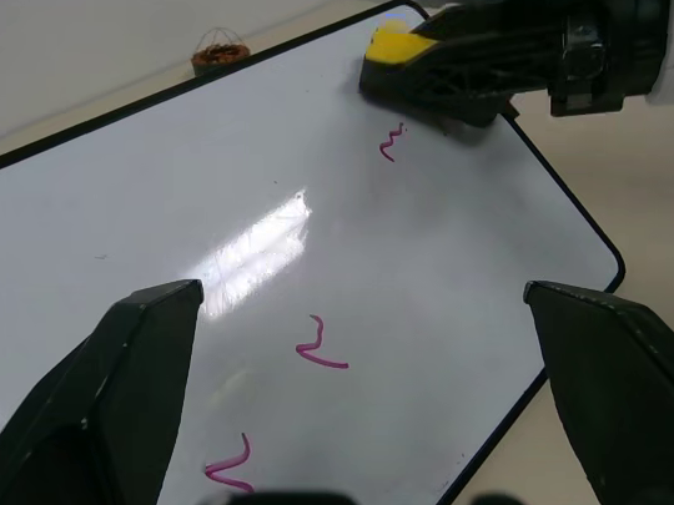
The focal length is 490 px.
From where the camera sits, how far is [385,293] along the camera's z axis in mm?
209

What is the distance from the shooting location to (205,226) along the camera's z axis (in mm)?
189

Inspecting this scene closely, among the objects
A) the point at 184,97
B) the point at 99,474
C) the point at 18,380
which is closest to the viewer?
the point at 99,474

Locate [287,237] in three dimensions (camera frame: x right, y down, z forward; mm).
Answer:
(-20, -6, 201)

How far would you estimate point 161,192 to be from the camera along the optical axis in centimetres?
18.7

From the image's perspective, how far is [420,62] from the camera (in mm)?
209

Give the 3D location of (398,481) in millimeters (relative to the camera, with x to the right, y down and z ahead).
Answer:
(23, 87, 185)

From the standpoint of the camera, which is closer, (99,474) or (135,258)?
(99,474)

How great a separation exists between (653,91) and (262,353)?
0.589ft

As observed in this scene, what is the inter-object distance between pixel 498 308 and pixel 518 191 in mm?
70

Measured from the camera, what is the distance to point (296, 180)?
212 millimetres

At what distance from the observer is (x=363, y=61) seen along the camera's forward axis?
8.96 inches

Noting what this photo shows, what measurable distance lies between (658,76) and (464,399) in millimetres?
146

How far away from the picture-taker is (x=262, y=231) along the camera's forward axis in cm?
19.8

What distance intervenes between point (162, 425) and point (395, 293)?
14.4cm

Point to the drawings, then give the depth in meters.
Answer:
(317, 346), 0.191 meters

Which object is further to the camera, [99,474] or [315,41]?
[315,41]

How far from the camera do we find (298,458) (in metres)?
0.175
